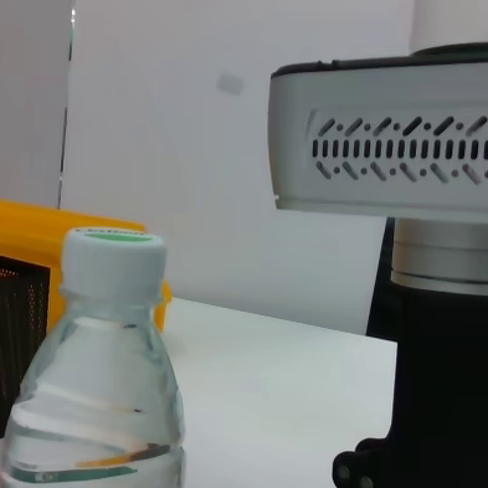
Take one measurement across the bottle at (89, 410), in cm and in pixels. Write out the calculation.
Real size ≈ 5.2 cm
Edge pixels: (13, 407), (182, 415)
Size in pixels = √((182 − 13)² + (415 − 407)²) = 169 px
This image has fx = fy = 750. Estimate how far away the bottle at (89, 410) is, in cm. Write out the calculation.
Depth = focal length × real size / size in pixels = 750 × 5.2 / 169 = 23.1 cm
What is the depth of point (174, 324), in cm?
80.1
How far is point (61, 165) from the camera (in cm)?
94.4
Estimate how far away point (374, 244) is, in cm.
87.6
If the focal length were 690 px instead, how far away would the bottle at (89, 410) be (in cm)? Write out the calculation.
Depth = focal length × real size / size in pixels = 690 × 5.2 / 169 = 21.2 cm
